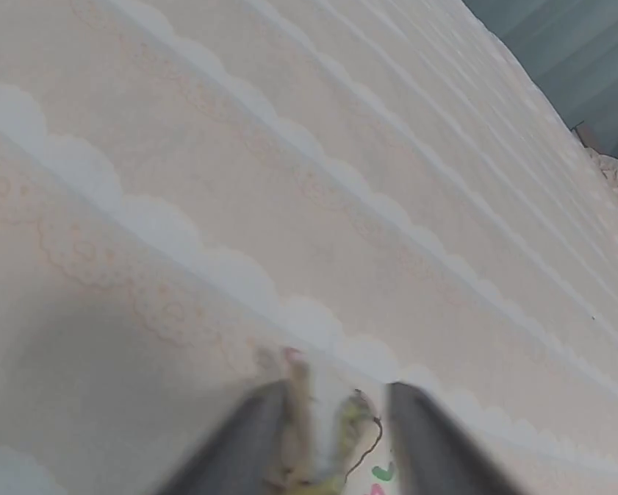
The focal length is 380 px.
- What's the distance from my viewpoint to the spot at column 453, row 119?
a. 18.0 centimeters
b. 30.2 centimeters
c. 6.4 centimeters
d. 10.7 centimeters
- b.
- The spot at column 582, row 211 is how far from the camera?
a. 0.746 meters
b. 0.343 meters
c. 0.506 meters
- c.
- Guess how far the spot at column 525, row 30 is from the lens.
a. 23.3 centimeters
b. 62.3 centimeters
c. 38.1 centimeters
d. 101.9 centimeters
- d.
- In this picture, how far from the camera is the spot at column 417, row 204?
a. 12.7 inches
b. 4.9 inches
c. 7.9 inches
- c.
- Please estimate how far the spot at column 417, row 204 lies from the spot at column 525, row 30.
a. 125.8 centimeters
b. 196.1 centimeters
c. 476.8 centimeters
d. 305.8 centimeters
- a.
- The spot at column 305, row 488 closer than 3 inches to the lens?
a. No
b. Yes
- a.
